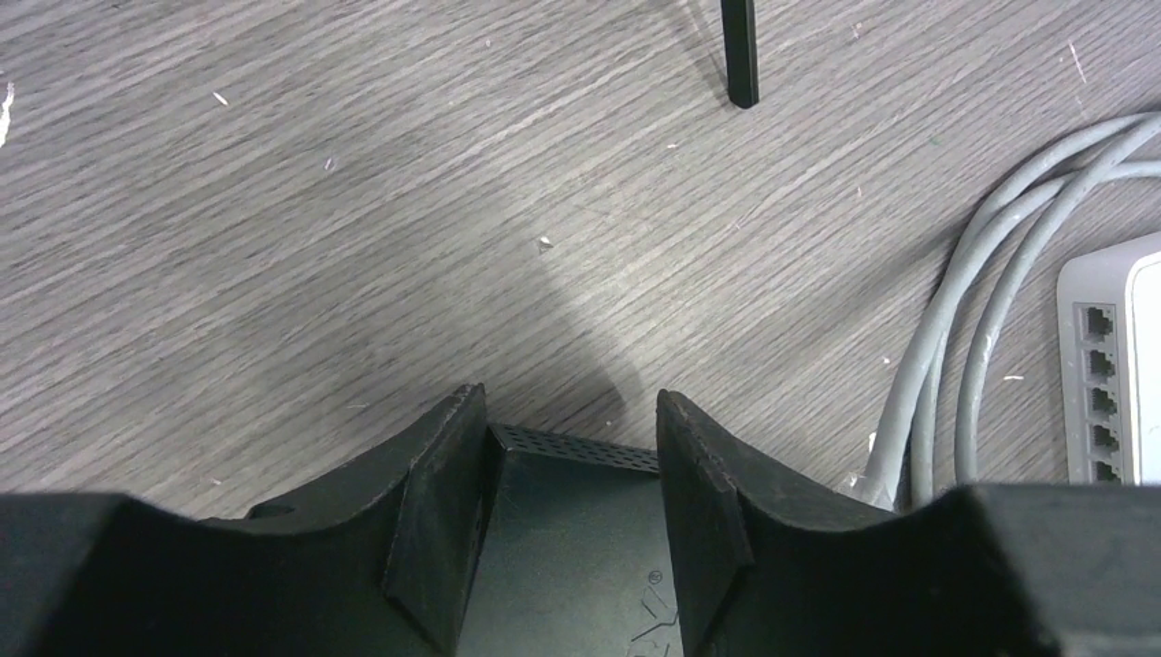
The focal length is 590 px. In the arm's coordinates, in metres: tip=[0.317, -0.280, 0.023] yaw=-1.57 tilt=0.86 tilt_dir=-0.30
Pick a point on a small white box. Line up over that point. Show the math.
Small white box: at (1111, 281)
Going straight down, the gripper lands at: (559, 397)
Error right in the image ≈ 0.193 m
Error up in the image ≈ 0.033 m
Image right, in the arm's axes = (cos(yaw), sin(yaw)) = (cos(-1.57), sin(-1.57)) = (0.001, -1.000)
Image up, in the arm's axes = (-sin(yaw), cos(yaw)) = (1.000, 0.001)
Move = error right * image right + error up * image up = 0.193 * (0.001, -1.000) + 0.033 * (1.000, 0.001) = (0.033, -0.193) m
Target = tip + move = (0.317, -0.280) + (0.033, -0.193) = (0.350, -0.473) m
Distance to move = sqrt(0.033^2 + (-0.193)^2) = 0.196 m
Lined up already (within 0.02 m)? 0.196 >= 0.02, so no
